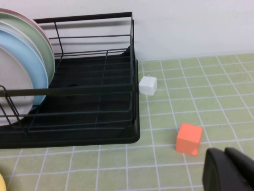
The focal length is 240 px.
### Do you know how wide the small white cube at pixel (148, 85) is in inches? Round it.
2 inches

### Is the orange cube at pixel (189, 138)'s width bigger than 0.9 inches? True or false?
true

